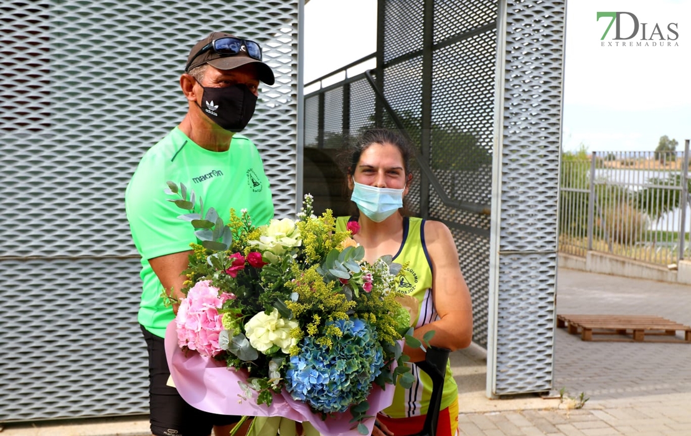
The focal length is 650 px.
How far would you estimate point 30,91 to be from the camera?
422cm

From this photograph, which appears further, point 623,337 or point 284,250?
point 623,337

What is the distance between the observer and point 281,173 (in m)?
4.57

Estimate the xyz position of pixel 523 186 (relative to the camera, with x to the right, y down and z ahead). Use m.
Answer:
(1.39, -0.25, 5.09)

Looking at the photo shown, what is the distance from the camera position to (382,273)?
5.58 ft

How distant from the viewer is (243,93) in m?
2.23

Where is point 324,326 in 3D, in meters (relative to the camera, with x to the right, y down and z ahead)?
(-0.05, 0.27, 1.59)

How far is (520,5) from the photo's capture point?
4977mm

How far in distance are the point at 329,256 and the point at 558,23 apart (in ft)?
13.7

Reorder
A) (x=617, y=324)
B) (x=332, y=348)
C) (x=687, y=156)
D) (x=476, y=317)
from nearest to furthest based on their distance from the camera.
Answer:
1. (x=332, y=348)
2. (x=476, y=317)
3. (x=617, y=324)
4. (x=687, y=156)

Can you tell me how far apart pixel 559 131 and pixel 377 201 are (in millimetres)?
3329

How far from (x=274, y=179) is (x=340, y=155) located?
185cm

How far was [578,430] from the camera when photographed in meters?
4.68

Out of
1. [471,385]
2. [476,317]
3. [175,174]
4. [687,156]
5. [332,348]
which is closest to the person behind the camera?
[332,348]

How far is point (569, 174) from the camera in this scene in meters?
14.6

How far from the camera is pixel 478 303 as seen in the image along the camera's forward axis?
657 cm

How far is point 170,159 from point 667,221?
11743 mm

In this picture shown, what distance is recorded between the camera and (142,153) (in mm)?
4434

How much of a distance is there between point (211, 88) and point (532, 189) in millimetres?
3505

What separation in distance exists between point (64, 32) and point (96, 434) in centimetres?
265

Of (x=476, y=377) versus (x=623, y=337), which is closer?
(x=476, y=377)

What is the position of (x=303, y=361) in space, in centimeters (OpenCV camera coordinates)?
(-10, 34, 155)

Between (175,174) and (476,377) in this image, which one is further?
(476,377)
